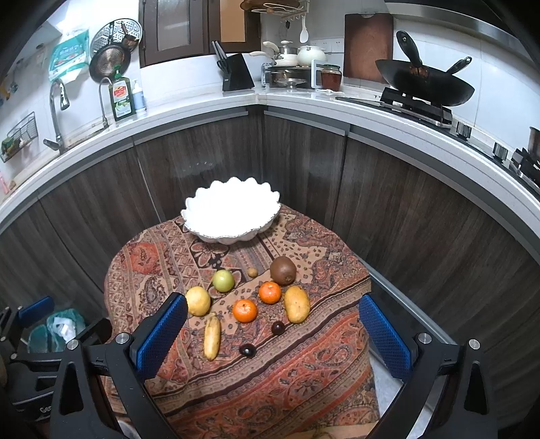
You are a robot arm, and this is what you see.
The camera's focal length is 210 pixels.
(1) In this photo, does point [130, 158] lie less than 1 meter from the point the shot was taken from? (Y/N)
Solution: Y.
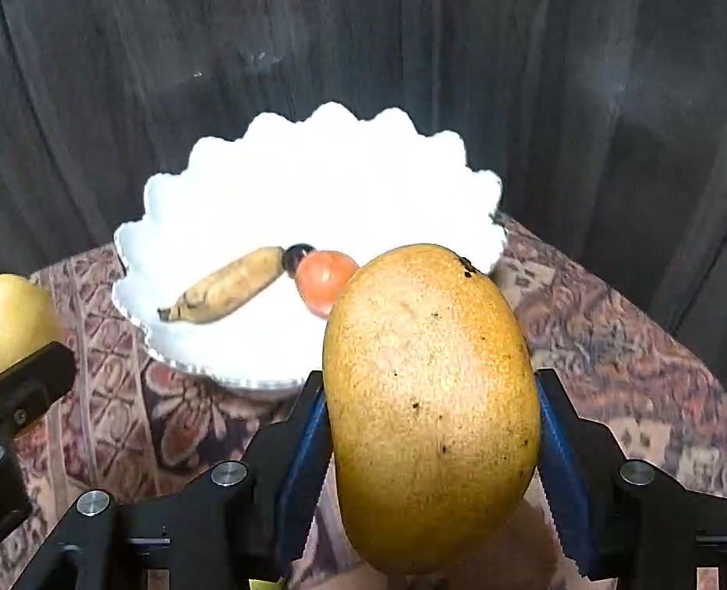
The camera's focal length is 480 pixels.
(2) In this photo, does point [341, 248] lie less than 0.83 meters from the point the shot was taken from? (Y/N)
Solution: Y.
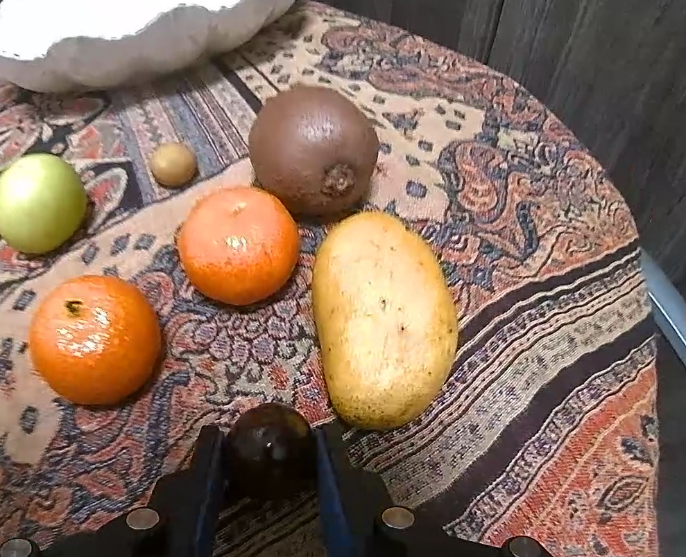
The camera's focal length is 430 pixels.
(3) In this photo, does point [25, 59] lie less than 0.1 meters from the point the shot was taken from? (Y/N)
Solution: N.
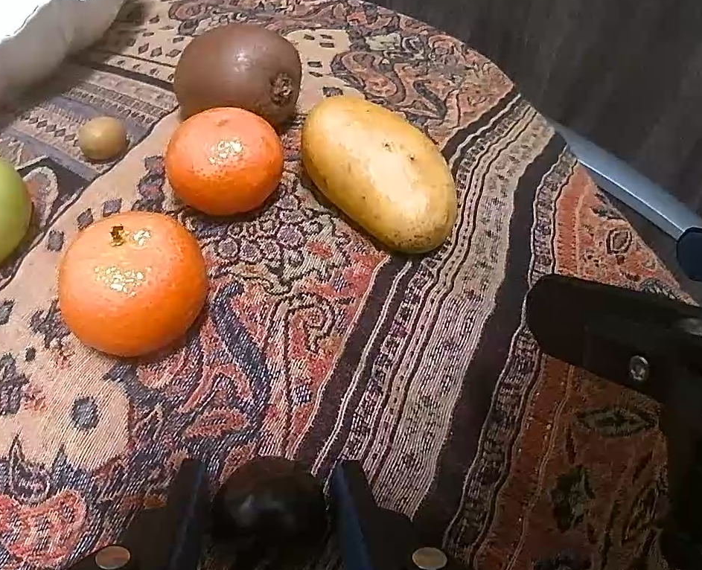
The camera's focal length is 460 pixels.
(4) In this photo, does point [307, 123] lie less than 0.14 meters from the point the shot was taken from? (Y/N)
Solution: N.
